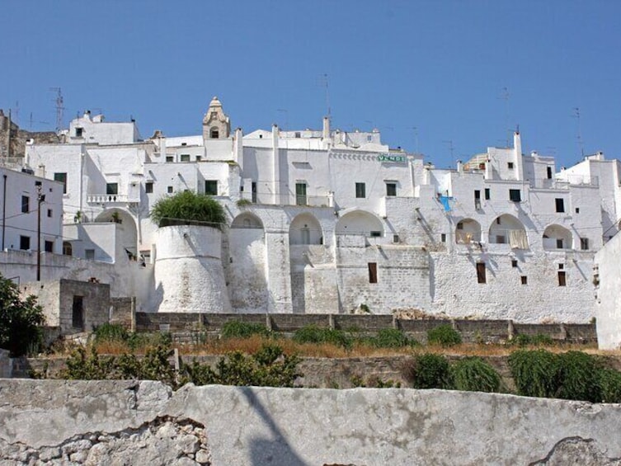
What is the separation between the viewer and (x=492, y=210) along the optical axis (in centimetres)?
5594

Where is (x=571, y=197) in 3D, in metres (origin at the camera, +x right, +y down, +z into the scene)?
(16.87, -2.29, 57.57)

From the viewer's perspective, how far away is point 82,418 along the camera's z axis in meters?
5.94

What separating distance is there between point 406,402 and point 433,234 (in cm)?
4872

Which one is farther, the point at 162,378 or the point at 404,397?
the point at 162,378

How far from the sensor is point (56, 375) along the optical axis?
789 inches

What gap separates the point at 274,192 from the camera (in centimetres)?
5316

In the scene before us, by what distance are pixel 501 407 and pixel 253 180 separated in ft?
156

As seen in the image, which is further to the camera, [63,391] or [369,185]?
[369,185]

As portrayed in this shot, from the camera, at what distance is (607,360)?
920 inches

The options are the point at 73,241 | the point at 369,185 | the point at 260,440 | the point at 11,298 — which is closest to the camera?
the point at 260,440

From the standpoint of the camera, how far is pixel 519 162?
59.4m

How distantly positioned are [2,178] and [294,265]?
656 inches

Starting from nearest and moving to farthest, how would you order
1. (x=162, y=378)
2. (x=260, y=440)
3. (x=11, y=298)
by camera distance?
(x=260, y=440)
(x=162, y=378)
(x=11, y=298)

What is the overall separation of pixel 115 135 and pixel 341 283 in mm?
18386

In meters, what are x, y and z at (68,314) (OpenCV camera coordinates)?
(-9.03, 3.04, 33.21)

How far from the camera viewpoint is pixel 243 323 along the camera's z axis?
3500 centimetres

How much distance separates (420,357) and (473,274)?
30.5 metres

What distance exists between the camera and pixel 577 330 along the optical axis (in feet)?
135

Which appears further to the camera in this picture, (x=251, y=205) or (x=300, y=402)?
(x=251, y=205)

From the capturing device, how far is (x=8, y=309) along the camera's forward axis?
93.5 ft

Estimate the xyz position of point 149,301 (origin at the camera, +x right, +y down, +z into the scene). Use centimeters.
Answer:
(-843, 359, 4675)

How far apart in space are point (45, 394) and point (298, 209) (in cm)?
4616
